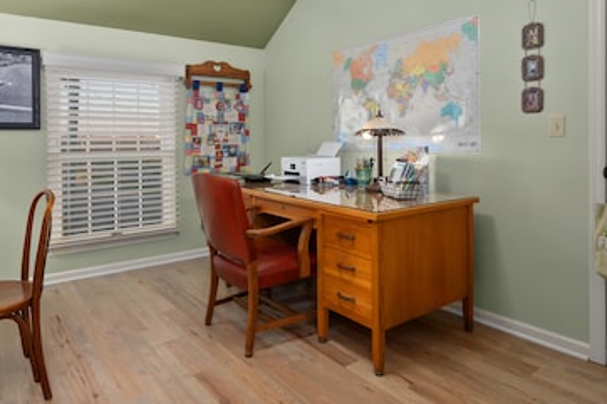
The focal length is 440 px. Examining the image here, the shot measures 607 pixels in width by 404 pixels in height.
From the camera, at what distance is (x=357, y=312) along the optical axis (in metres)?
2.30

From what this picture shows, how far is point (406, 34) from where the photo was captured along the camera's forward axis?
2983mm

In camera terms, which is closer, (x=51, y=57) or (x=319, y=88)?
(x=51, y=57)

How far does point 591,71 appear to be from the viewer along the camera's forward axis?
222 cm

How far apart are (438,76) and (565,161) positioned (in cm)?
90

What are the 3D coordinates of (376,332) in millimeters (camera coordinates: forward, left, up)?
(2214, -330, -597)

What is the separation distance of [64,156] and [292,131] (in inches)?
78.2

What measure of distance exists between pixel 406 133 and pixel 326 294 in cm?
130

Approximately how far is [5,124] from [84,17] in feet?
3.38

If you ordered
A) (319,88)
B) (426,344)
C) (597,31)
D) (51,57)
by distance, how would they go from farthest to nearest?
(319,88) → (51,57) → (426,344) → (597,31)

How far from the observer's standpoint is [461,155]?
281 cm

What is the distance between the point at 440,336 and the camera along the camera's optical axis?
2698 millimetres

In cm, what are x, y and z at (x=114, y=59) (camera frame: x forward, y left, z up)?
(342, 160, 121)

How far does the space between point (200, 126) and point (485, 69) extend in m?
2.49

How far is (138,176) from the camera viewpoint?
3730mm

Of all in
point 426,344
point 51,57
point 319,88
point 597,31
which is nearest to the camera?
point 597,31

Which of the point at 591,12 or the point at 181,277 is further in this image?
the point at 181,277

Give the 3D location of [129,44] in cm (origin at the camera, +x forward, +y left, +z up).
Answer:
(353, 152, 138)

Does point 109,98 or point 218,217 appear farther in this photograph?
point 109,98

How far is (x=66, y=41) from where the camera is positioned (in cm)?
320

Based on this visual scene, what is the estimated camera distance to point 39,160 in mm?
3225

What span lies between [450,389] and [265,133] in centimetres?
299

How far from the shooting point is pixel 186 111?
3.91 meters
